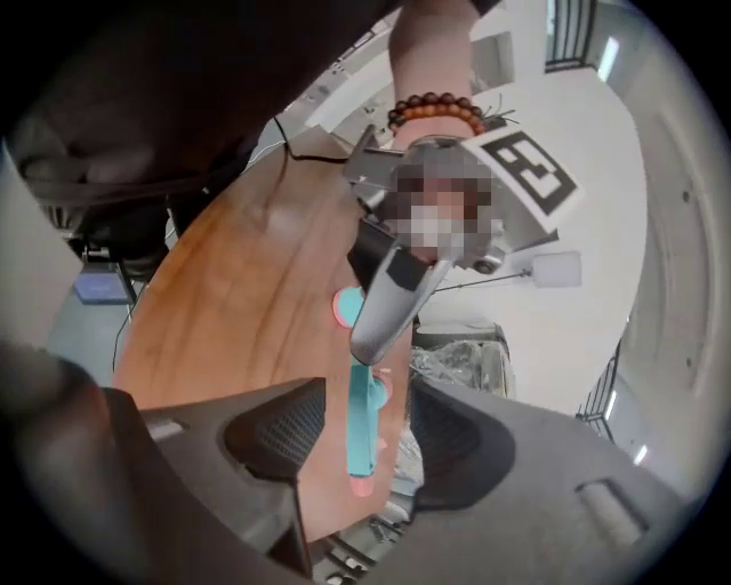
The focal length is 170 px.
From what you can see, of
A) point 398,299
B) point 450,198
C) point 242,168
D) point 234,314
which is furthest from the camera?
point 242,168

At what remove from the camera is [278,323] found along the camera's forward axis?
0.239 metres

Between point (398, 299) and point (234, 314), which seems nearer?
point (398, 299)

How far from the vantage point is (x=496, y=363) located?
50.9cm

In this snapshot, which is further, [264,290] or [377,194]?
[264,290]

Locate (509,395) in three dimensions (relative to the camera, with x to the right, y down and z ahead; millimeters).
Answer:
(467, 336, 416)

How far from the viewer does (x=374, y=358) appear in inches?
4.45

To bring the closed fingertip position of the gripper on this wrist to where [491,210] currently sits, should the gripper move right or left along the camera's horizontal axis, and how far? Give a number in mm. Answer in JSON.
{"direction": "right", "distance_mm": 74}

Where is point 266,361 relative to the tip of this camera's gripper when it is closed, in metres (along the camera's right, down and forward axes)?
(-0.134, 0.043, 0.106)

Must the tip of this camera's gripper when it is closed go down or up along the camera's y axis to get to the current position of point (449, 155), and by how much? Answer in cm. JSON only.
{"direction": "up", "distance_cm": 13.3}

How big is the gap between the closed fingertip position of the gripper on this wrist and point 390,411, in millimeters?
388

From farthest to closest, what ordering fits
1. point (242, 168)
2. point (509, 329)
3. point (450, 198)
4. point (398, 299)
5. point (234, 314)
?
1. point (509, 329)
2. point (242, 168)
3. point (234, 314)
4. point (398, 299)
5. point (450, 198)

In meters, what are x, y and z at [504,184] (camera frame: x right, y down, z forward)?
(0.076, -0.061, 0.071)

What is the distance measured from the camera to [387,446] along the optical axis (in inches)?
14.23

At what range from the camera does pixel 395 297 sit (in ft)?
0.333

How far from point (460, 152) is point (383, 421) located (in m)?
0.492

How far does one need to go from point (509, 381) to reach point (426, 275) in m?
0.735

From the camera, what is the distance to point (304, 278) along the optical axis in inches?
11.50

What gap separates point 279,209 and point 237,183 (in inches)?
3.47

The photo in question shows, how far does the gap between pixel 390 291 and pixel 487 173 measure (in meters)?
0.090

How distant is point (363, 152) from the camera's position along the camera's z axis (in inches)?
4.69

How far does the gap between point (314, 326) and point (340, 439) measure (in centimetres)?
22.6

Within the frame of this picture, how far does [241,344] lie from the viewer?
193 mm

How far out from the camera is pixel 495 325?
4.219 feet

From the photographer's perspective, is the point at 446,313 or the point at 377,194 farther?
the point at 446,313

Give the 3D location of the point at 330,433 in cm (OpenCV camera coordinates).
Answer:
(-6.5, 25.2, 25.6)

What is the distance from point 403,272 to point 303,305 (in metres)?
0.222
